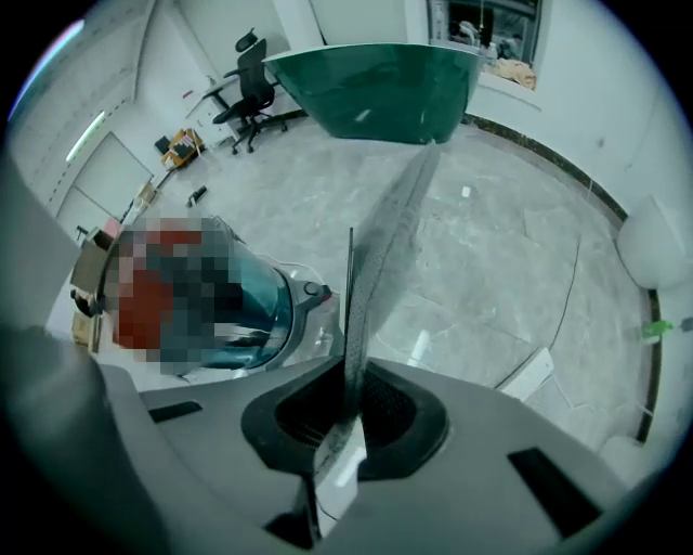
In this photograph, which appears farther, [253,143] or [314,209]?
[253,143]

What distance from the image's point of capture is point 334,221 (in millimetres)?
630

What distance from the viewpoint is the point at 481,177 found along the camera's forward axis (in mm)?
571

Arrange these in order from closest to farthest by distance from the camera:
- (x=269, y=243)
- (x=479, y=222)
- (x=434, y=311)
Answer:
(x=434, y=311), (x=479, y=222), (x=269, y=243)

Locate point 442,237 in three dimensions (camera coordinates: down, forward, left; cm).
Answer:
(-13.8, 50.8, -32.7)

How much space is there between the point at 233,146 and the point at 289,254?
1.779m

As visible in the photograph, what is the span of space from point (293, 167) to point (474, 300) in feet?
3.690

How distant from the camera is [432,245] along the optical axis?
0.506 metres

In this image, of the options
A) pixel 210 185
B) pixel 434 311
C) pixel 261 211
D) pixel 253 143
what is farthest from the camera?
pixel 253 143

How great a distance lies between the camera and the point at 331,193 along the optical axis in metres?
0.696

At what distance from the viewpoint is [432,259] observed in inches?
19.25

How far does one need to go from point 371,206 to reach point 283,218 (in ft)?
1.325

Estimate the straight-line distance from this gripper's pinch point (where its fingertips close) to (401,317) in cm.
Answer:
38.4

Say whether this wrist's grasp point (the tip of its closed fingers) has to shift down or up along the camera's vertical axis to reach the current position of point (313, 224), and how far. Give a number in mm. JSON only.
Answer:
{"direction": "up", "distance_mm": 271}

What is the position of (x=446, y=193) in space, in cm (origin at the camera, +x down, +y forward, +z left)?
(-34.9, 57.2, -41.2)

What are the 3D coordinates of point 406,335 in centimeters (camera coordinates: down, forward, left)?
(16.0, 42.8, -16.6)

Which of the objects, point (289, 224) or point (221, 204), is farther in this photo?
point (221, 204)

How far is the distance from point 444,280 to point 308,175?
2.750 feet

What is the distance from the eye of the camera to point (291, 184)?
797mm

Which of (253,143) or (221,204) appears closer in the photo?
(221,204)

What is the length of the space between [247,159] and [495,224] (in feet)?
5.926

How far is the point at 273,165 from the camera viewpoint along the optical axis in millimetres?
955

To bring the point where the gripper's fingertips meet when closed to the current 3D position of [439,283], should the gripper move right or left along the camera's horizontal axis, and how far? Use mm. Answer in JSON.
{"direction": "right", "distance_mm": 286}

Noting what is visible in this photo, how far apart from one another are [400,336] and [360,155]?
909 millimetres

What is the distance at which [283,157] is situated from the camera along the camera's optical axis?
969 millimetres

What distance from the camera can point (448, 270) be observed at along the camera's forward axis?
46.5 centimetres

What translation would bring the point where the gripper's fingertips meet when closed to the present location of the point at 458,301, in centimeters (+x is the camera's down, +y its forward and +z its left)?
(1.7, 31.9, -33.5)
